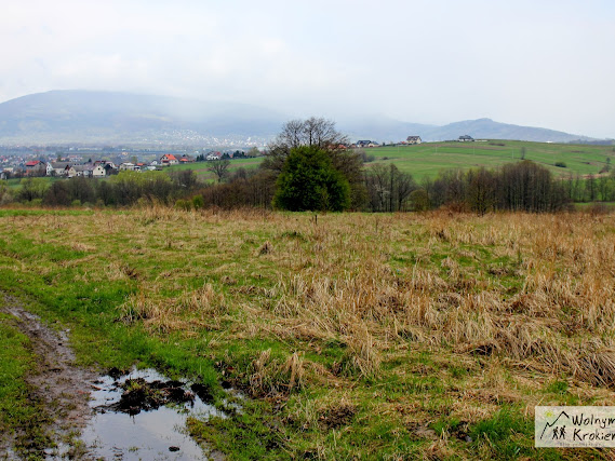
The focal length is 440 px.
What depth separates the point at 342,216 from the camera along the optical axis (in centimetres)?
2660

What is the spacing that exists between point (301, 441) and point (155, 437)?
6.15 ft

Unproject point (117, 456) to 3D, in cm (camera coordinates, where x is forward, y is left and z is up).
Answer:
(511, 221, -262)

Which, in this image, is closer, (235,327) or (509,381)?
(509,381)

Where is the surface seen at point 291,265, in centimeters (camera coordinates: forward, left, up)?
(1276, 47, -100)

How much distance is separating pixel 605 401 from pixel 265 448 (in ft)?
14.4

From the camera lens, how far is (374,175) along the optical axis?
78825mm

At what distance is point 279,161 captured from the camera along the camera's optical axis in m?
53.7

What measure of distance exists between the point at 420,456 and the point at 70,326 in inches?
289

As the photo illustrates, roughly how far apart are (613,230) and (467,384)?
1704 centimetres

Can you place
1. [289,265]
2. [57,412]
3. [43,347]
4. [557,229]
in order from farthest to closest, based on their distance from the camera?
[557,229]
[289,265]
[43,347]
[57,412]

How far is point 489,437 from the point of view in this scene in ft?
16.5

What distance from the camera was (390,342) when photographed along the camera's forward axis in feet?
25.8

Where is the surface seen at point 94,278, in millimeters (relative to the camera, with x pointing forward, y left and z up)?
(11533, 5575, -1245)

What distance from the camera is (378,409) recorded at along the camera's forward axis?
577 cm

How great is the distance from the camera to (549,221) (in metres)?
20.4

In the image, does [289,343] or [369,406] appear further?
[289,343]

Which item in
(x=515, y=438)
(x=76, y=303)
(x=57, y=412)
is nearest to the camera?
(x=515, y=438)

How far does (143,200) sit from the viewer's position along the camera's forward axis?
3439cm

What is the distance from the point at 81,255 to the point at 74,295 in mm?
4035

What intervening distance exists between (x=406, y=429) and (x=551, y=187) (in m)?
73.0

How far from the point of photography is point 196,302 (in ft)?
31.5
